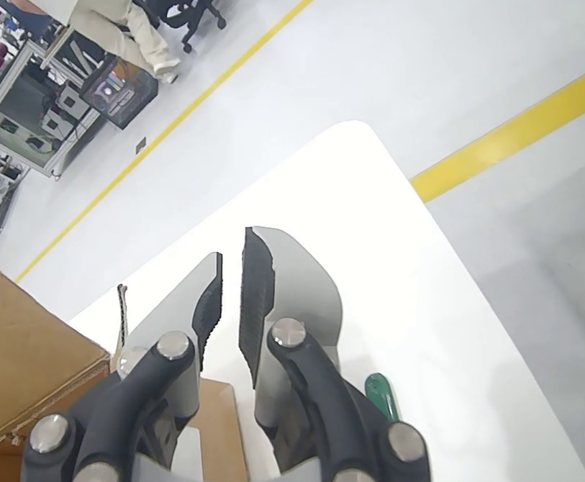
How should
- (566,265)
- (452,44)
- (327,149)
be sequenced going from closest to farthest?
(327,149)
(566,265)
(452,44)

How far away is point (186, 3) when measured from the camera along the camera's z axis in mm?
2346

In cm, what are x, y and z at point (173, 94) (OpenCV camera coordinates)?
(-86.4, -104.8, 240.9)

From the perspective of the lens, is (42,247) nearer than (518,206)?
No

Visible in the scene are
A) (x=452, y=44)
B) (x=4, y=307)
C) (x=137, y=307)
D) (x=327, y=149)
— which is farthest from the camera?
(x=452, y=44)

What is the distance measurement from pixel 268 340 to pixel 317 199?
14.06 inches

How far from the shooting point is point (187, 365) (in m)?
0.07

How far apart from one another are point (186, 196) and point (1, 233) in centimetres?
380.1

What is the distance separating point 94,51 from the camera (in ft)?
8.51

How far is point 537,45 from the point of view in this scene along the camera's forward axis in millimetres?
1077

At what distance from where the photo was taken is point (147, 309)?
53.1 cm

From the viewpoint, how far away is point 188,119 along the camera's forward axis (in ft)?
6.91

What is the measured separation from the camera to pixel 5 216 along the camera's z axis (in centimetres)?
406.3

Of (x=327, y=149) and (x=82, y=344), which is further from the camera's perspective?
(x=327, y=149)

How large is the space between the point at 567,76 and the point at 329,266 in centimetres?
103.1

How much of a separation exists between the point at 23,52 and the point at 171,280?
10.598 ft

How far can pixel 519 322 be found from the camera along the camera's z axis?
811 mm

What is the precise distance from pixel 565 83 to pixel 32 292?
3.28m

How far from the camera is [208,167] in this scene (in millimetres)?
1747

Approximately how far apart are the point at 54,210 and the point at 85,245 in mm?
1117

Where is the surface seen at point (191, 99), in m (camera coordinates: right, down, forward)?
(-0.672, -0.914, 2.200)

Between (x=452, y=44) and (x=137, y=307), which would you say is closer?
(x=137, y=307)

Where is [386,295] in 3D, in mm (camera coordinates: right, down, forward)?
(83, 52, 334)
